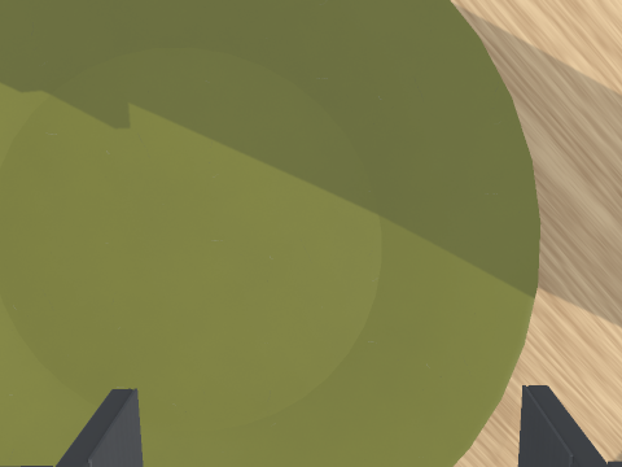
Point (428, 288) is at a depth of 10.0 in.
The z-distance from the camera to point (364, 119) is 9.7 in.
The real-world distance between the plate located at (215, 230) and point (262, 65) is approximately 2.6 in.
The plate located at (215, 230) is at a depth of 10.2 in.
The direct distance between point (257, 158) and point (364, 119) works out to 1.7 in.
